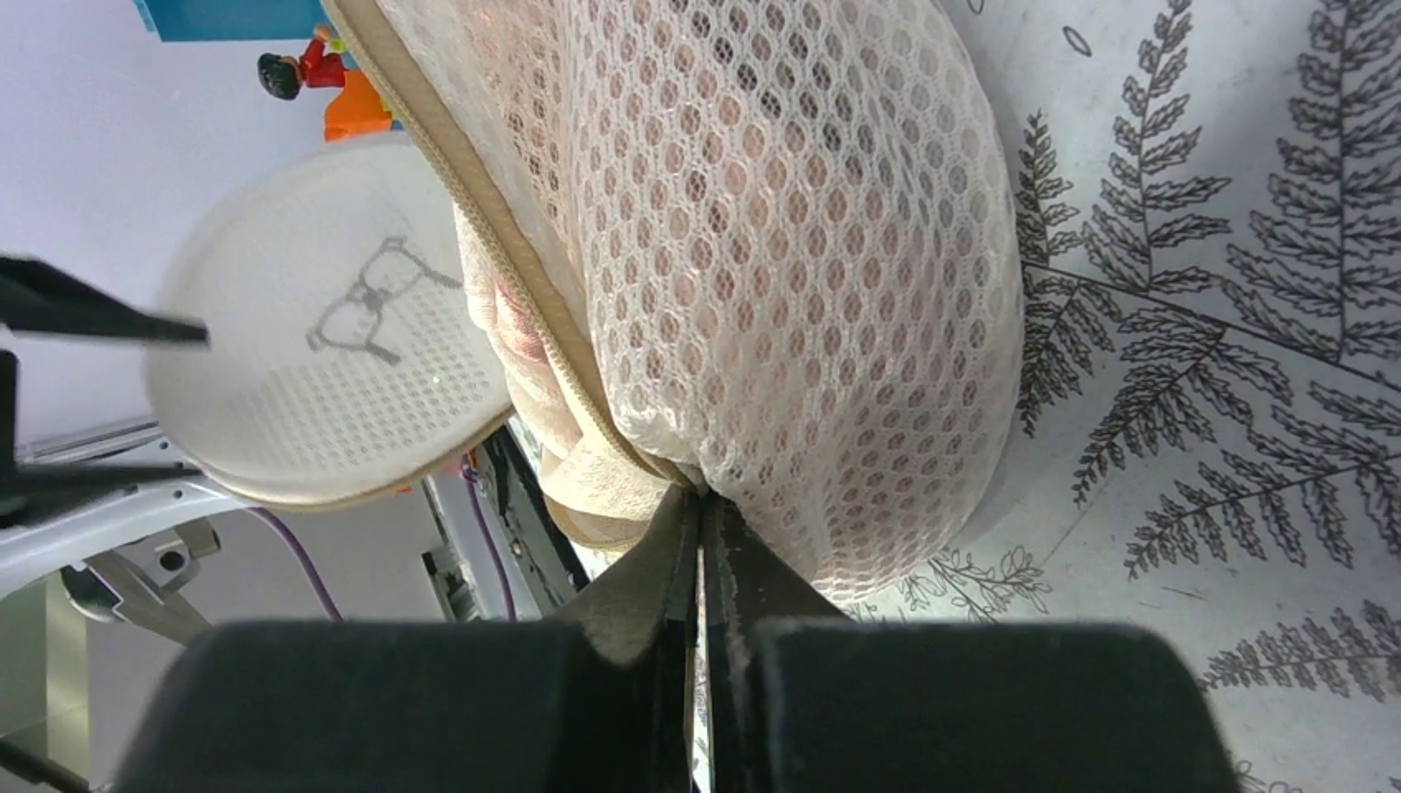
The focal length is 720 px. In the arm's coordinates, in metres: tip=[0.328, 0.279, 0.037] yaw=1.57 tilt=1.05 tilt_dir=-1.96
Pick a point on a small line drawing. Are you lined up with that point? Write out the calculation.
Small line drawing: pixel (1078, 42)
Going straight down, the gripper lands at: (826, 444)
Offset right in the image ≈ 0.040 m
Offset up in the image ≈ 0.085 m
Image right, in the arm's axes = (cos(yaw), sin(yaw)) = (cos(1.57), sin(1.57)) = (0.001, 1.000)
Image up, in the arm's axes = (-sin(yaw), cos(yaw)) = (-1.000, 0.001)
Move = offset right × image right + offset up × image up = 0.040 × (0.001, 1.000) + 0.085 × (-1.000, 0.001) = (-0.085, 0.040) m
Target = tip + move = (0.328, 0.279) + (-0.085, 0.040) = (0.243, 0.319) m
Length of the move = √((-0.085)² + 0.040²) = 0.094 m
Lined up (within 0.02 m)? 0.094 ≥ 0.02, so no
